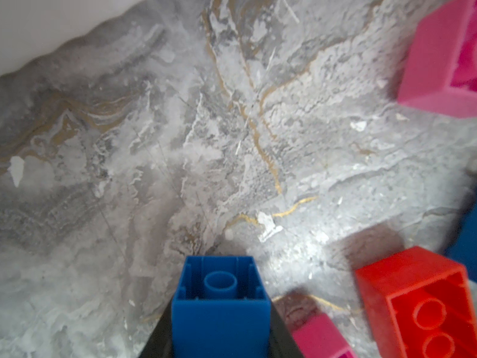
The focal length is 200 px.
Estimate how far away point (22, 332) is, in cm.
10.3
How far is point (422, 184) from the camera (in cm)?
9.7
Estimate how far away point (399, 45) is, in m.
0.089
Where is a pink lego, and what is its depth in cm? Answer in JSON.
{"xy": [459, 72], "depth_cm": 7.3}
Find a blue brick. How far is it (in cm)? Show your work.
Pixel: (221, 303)
Endpoints: (172, 309), (270, 309)
Apparent size = 270 − 172 = 98 px
True size ≈ 3.2 cm
Distance = focal length × true size ÷ apparent size = 200 × 3.2 ÷ 98 = 6.5 cm
